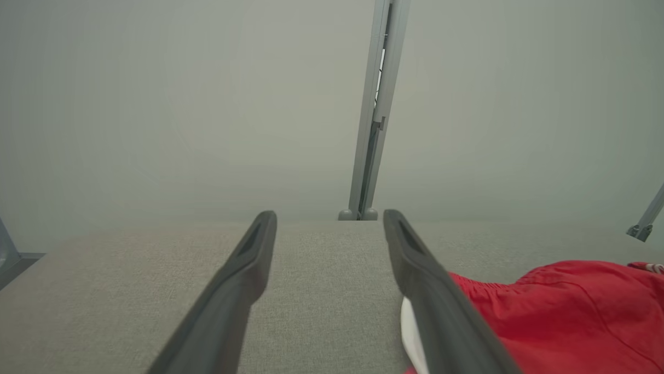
distance from camera to the garment at 564,313? Tell me briefly.
Roughly 22.0 centimetres.
Measure the straight-line distance from point 176,205 to point 42,267. Answer in a sentence.
I get 39.3 centimetres.
Which sits in front relative to the camera, point 475,173 or point 42,267? Answer in a sentence.
Point 42,267 is nearer the lens.
which is nearer, point 71,102 or point 617,68
Answer in a sentence.
Point 71,102 is the nearer one.
How far is point 357,294 from where the picture was taken? Tell me briefly.
About 29.5 centimetres from the camera.
Measure point 71,102 to the garment at 564,313, straight line. Tell me briefly.
Around 90.0 centimetres.
